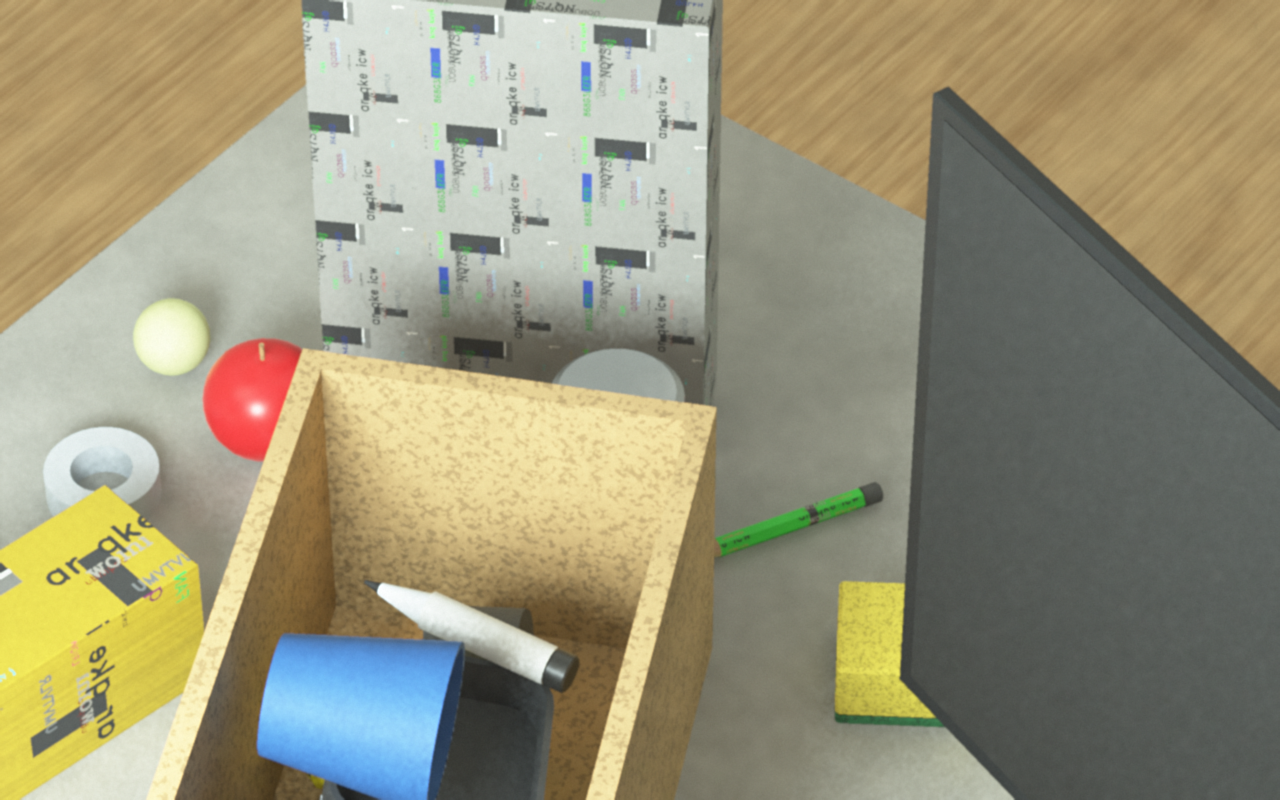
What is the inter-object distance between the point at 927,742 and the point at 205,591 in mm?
370

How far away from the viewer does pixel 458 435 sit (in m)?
2.377

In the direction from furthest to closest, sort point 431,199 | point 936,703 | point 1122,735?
point 431,199, point 936,703, point 1122,735

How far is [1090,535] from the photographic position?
2.099 metres

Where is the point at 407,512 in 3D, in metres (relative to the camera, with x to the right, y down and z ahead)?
(-0.113, 0.055, 2.423)

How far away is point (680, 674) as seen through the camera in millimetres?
2352

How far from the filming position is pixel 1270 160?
13.125 feet

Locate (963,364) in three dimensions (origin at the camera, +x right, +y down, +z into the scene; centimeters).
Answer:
(13.8, -1.5, 213.2)

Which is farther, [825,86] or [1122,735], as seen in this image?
[825,86]

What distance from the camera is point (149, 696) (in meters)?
2.426

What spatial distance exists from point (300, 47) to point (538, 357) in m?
1.615

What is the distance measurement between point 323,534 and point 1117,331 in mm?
550

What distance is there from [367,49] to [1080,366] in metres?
0.485

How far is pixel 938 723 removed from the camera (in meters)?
2.427

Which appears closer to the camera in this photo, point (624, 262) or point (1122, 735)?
point (1122, 735)

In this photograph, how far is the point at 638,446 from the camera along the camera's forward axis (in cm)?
235.7

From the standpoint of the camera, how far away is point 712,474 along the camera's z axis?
2.366 meters

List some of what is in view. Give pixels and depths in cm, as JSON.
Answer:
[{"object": "cup", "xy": [363, 711], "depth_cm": 219.4}, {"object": "marker", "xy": [484, 635], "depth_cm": 229.7}]
